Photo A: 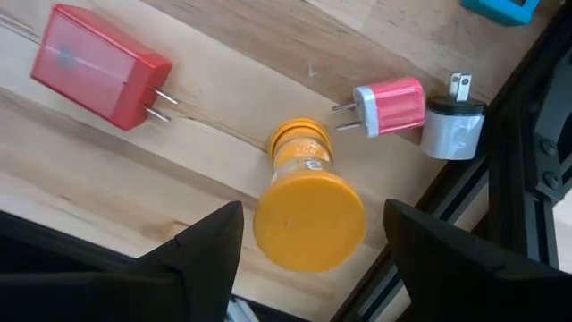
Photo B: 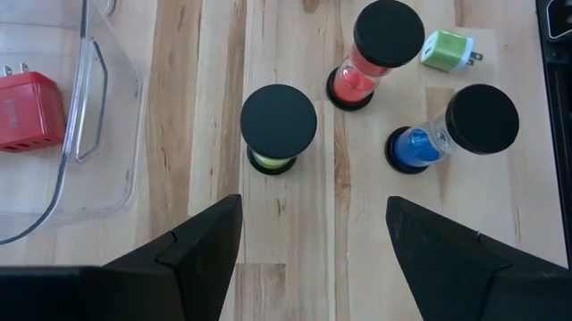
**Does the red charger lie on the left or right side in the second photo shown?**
left

